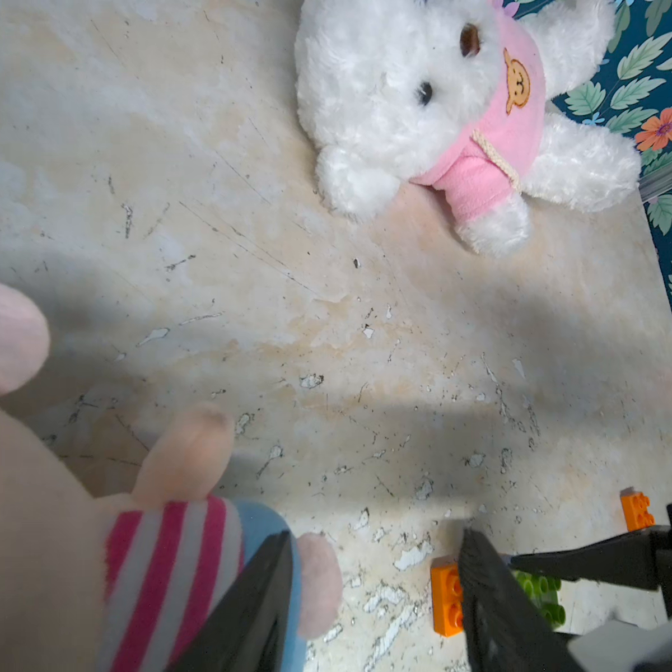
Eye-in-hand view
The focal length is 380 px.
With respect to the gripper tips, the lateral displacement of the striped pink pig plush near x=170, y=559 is 0.06m to the left.
